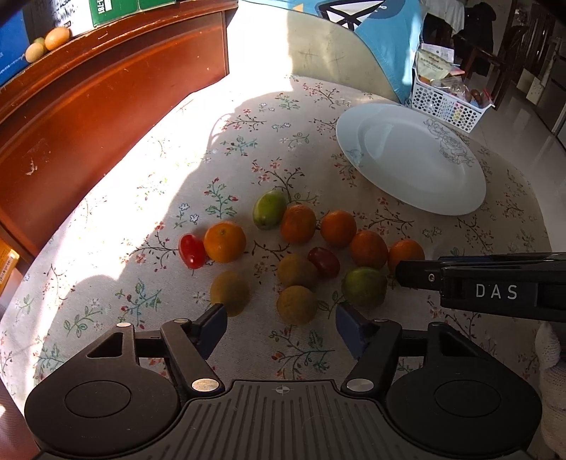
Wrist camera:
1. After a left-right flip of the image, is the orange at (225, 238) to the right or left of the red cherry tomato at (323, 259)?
Right
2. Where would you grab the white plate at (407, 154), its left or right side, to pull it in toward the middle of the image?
Left
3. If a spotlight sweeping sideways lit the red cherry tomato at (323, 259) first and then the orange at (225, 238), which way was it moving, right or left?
Left
